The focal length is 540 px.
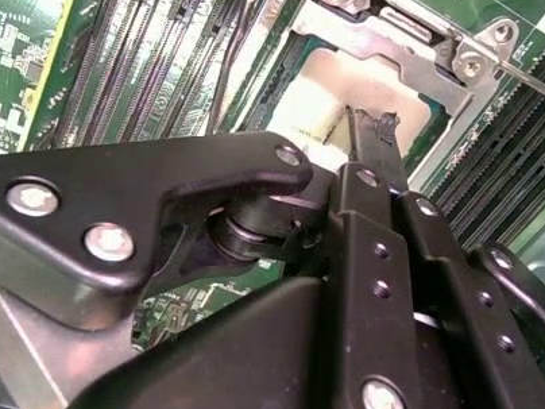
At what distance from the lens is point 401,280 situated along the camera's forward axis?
8.7cm

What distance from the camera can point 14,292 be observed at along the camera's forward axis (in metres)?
0.071

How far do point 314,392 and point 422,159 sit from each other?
12.0 centimetres

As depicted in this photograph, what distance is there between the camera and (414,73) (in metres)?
0.152

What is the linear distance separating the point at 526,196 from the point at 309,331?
13.5 cm

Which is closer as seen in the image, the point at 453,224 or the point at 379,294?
the point at 379,294

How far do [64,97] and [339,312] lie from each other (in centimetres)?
11.5

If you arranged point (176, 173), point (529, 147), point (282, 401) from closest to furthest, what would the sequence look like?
point (282, 401), point (176, 173), point (529, 147)

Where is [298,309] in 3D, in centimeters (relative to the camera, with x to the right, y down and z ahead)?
(0.4, 1.6, 8.2)

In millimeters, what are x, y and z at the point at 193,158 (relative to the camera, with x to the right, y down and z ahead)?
(-14, -8, 97)

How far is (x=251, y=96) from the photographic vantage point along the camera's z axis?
16.1 centimetres

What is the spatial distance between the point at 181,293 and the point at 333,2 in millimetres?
126

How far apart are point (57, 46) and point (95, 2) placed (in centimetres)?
1.9

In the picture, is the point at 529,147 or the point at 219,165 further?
the point at 529,147

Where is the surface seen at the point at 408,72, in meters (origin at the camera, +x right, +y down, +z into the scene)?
(0.040, -0.039, 0.151)

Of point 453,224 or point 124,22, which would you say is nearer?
point 124,22

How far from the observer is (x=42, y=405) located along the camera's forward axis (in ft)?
0.221

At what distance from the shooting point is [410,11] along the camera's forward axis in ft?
0.467

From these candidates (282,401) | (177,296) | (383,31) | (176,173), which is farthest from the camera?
(177,296)

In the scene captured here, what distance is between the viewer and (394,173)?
13.7cm

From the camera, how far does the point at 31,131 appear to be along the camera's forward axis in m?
0.142

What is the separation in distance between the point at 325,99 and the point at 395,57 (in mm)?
24

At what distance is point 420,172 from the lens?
0.578ft
